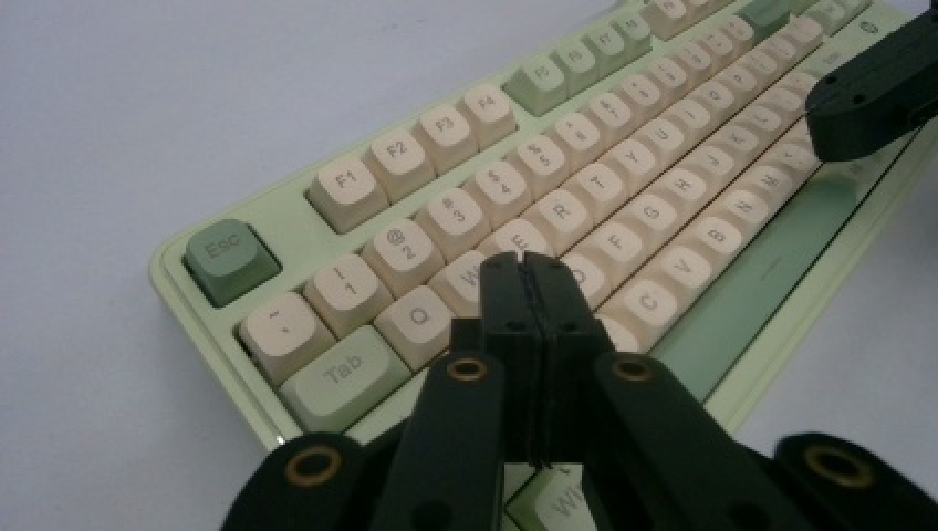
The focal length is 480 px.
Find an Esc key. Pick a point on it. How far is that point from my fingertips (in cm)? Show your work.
Where the fingertips would meet: pixel (510, 297), depth ≈ 11.4 cm
Esc key: pixel (231, 259), depth ≈ 12.3 cm
Forward = object depth − fingertip depth = 12.3 − 11.4 = 0.9 cm
Right of the fingertips ≈ -7.1 cm
Down from the fingertips ≈ -0.9 cm
Straight-line distance = √(forward² + right² + down²) = √(0.9² + (-7.1)² + (-0.9)²) = 7.2 cm
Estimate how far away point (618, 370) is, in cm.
6.8
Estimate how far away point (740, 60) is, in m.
0.21
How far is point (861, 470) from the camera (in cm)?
5.4
